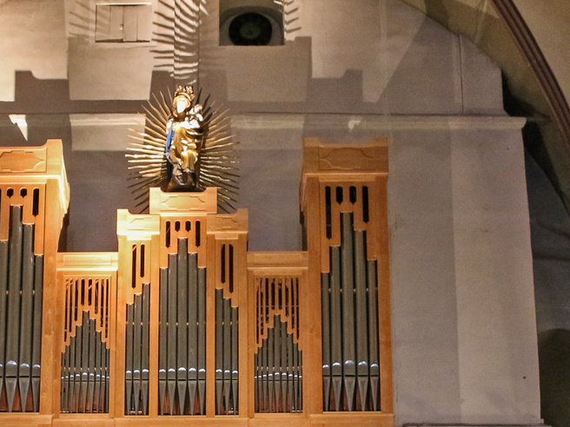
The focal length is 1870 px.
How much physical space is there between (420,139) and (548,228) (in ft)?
6.88

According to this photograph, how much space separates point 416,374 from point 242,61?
14.5ft

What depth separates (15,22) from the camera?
72.7 ft

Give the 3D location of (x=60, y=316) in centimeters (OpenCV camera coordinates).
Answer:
(-225, 103, 1864)

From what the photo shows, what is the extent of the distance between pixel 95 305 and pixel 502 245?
478 cm

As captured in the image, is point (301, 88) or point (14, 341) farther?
point (301, 88)

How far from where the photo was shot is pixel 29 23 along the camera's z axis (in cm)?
2216

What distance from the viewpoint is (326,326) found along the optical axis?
61.4 feet

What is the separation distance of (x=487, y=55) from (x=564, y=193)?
6.25 ft

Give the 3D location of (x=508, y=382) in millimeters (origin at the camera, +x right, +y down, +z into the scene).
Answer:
(2393, 1811, 20150)

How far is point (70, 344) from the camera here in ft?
60.8

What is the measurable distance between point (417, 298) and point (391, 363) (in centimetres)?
208

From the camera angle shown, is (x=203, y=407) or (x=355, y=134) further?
(x=355, y=134)

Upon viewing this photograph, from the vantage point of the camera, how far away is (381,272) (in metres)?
19.0

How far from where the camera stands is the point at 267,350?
18.5m

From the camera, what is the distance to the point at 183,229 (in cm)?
1897

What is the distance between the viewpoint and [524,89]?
21902mm

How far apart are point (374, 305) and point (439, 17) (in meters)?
4.74

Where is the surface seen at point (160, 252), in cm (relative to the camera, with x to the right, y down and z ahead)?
(-126, 40, 1880)

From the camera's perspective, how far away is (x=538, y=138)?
22.4 meters
